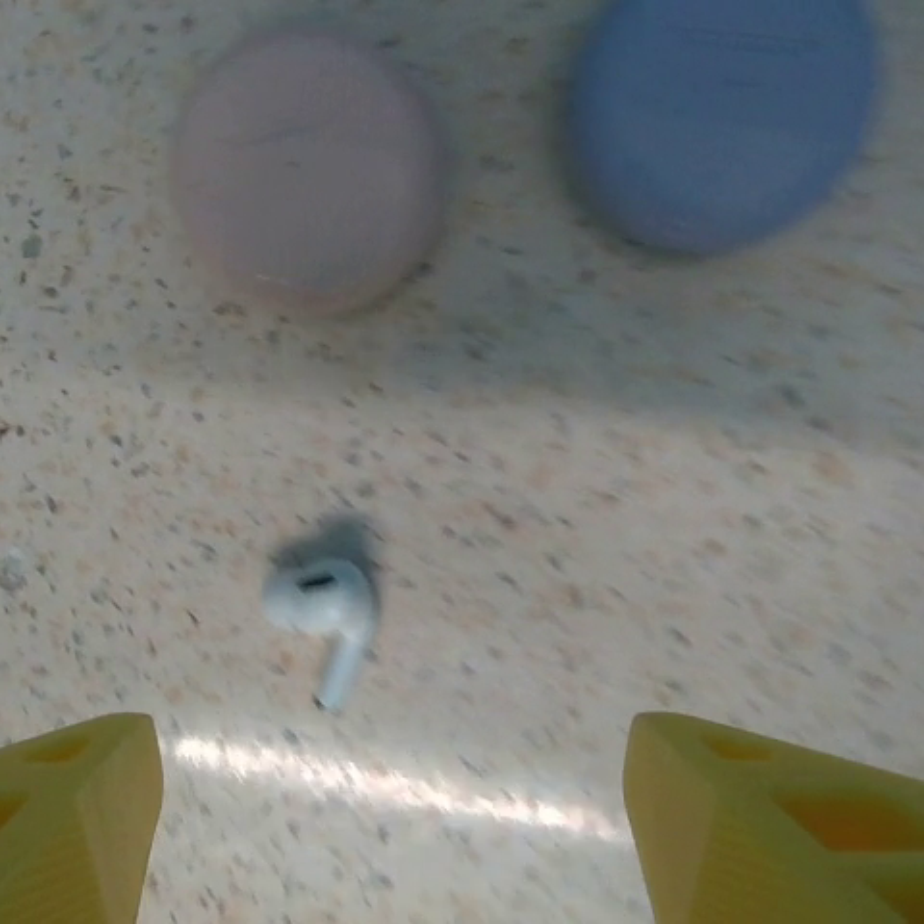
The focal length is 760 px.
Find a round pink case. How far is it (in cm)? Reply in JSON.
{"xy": [310, 168], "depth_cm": 12.7}
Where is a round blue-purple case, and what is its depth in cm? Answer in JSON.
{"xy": [720, 120], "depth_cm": 11.9}
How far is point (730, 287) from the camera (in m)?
0.14
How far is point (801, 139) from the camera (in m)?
0.12
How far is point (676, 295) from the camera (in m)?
0.14
